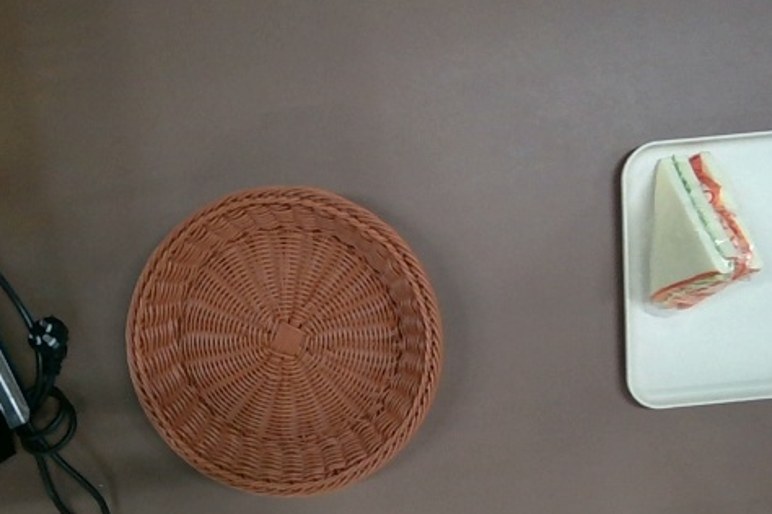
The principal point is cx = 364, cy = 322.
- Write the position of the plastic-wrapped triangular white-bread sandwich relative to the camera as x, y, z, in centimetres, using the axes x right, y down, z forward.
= (29.5, -6.1, 54.9)
